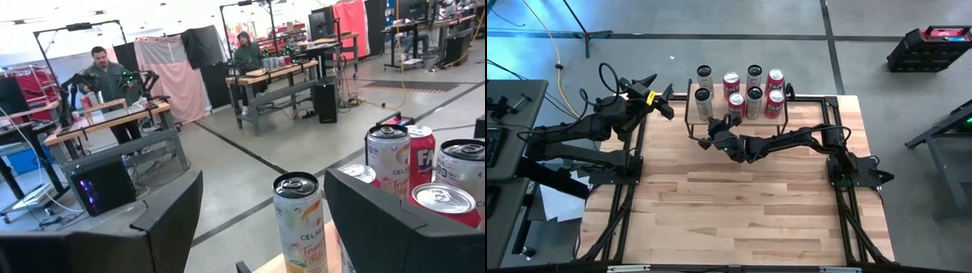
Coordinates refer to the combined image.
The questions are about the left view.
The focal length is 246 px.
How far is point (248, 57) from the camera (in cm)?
368.1
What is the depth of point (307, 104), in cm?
435.3
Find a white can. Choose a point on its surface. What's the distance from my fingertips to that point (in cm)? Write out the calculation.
Where the fingertips would meet: pixel (266, 181), depth ≈ 11.0 cm
White can: pixel (301, 220), depth ≈ 27.3 cm
Ahead = object depth − fingertip depth = 27.3 − 11.0 = 16.3 cm
Right of the fingertips ≈ 5.4 cm
Down from the fingertips ≈ 7.2 cm
Distance = √(ahead² + right² + down²) = √(16.3² + 5.4² + 7.2²) = 18.6 cm
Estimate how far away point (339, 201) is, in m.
0.092
